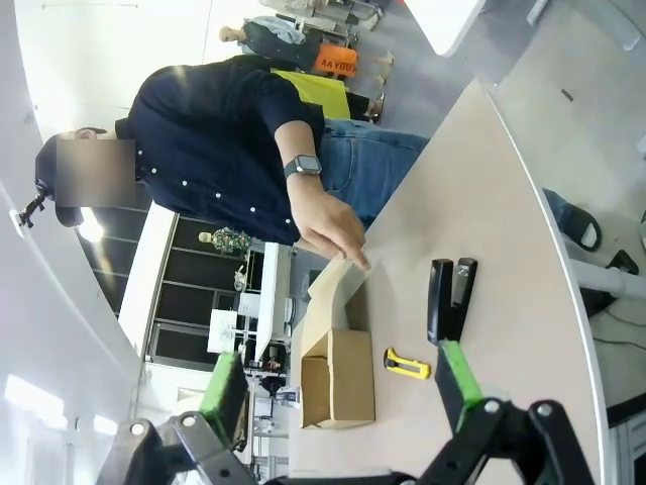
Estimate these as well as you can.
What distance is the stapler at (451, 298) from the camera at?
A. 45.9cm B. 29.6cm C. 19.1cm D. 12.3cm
A
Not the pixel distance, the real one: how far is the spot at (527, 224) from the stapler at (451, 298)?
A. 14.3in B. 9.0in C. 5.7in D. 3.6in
C
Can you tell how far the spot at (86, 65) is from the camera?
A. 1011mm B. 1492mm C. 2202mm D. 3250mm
D
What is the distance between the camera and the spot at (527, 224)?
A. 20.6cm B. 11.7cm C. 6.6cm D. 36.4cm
D
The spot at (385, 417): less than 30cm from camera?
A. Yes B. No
B
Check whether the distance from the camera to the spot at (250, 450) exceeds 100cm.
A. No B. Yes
B
